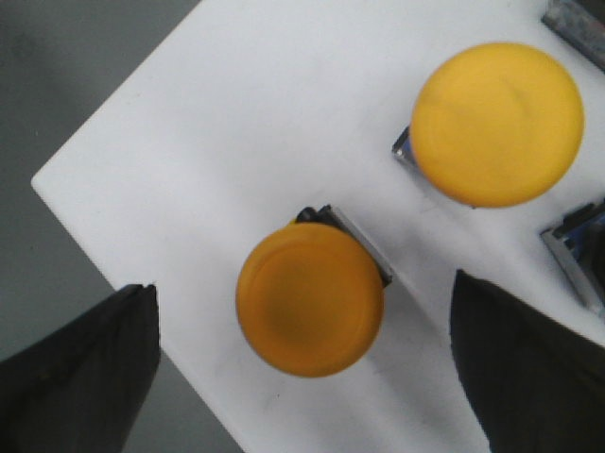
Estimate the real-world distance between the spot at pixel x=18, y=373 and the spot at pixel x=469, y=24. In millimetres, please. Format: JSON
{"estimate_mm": 179}
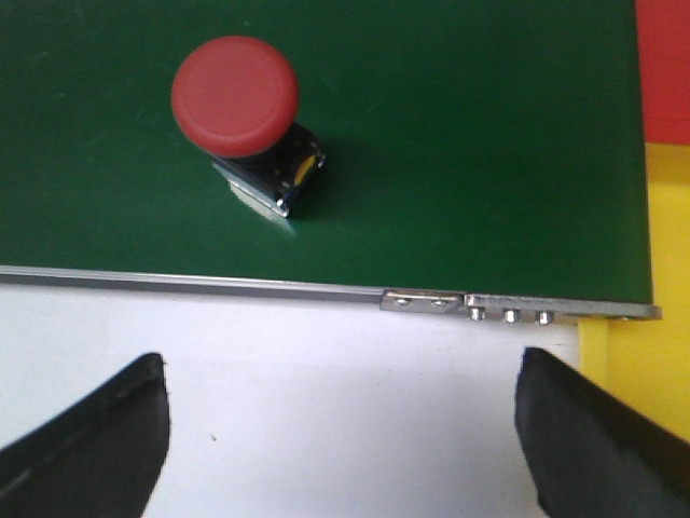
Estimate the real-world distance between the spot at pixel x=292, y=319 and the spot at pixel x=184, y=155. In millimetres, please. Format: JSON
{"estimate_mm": 105}
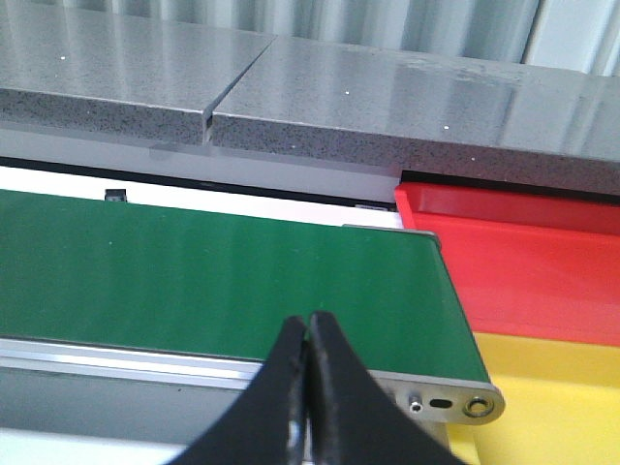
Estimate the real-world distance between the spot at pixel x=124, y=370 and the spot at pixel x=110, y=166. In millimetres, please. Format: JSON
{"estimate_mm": 374}
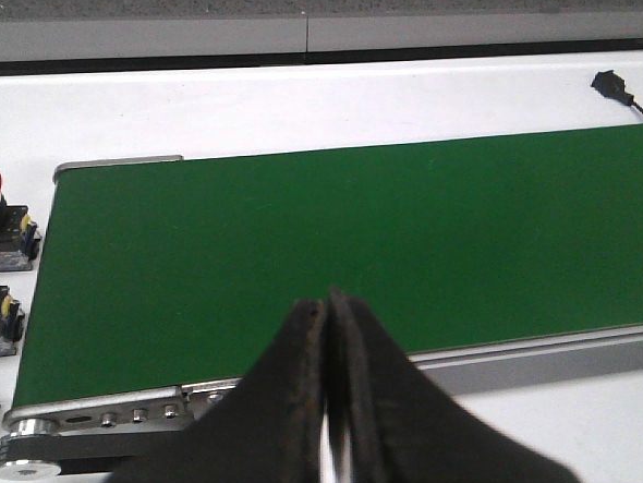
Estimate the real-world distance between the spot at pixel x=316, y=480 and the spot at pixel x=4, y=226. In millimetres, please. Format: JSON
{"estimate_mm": 344}
